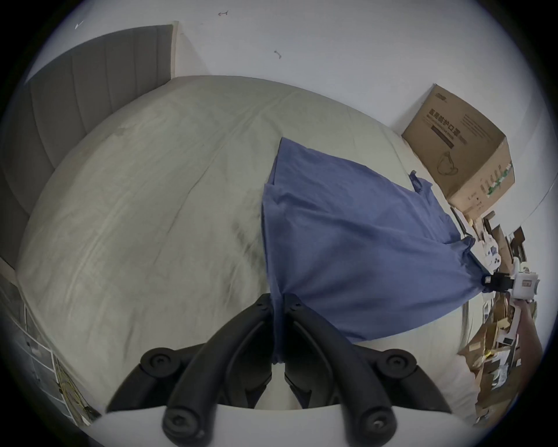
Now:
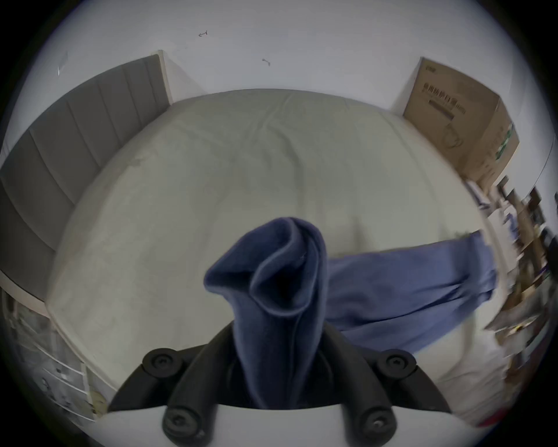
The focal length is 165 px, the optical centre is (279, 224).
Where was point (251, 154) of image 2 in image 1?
[239, 141]
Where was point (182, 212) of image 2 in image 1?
[152, 190]
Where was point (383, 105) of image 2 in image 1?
[384, 121]
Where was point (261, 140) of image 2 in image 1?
[253, 128]
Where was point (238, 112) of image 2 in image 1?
[236, 97]
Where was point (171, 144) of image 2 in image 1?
[160, 117]
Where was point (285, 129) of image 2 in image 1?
[281, 122]
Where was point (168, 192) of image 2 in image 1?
[144, 166]
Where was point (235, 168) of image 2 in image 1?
[219, 152]
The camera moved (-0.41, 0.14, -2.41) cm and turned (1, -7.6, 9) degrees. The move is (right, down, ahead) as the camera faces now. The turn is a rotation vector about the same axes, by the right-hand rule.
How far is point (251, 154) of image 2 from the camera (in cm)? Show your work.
Match in image 1: (239, 141)
Lens distortion: too large to triangulate
Depth by eye ≈ 32.4 cm
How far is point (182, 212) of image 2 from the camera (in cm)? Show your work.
Match in image 1: (152, 190)
Lens distortion: too large to triangulate
Depth by eye ≈ 23.9 cm
